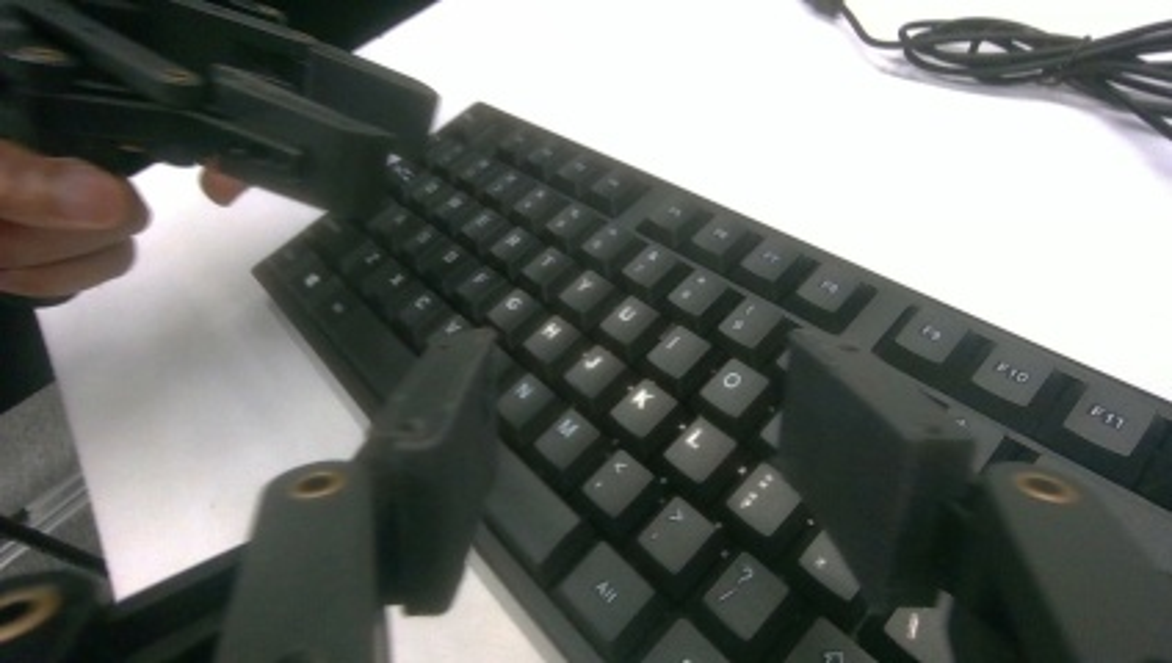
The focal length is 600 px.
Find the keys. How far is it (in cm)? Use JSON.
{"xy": [650, 401], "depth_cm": 15.7}
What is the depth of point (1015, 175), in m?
0.204
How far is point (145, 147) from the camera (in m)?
0.139
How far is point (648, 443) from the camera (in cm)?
15.1
